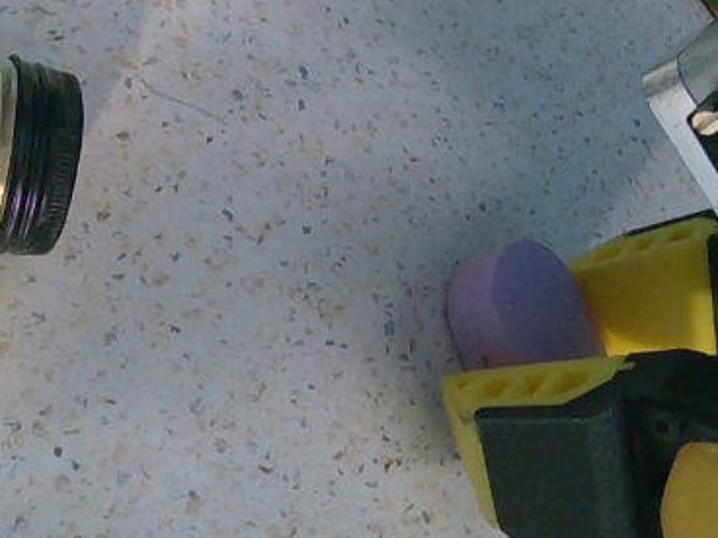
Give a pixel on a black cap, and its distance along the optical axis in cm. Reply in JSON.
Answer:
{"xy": [45, 158], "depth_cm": 14.2}

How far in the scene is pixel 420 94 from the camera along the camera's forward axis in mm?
265

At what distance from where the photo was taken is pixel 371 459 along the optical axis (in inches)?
8.67

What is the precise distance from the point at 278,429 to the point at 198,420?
0.077 ft

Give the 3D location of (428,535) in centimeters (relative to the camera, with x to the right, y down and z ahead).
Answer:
(1.9, 7.5, 22.6)

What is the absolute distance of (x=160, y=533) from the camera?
0.593ft

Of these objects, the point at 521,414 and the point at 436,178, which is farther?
the point at 436,178

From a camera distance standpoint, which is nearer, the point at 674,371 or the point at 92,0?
the point at 674,371

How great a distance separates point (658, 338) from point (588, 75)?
0.434ft

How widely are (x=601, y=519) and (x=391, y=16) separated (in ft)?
0.570

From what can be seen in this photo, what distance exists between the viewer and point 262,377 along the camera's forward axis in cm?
20.6

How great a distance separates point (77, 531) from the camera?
0.170 m

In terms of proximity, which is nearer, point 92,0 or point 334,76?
point 92,0

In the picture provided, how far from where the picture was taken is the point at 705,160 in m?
0.161

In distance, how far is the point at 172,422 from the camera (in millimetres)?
188

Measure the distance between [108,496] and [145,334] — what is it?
0.128 feet

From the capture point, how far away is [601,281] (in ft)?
0.814

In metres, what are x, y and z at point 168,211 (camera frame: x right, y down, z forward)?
(-0.051, -0.015, 0.199)
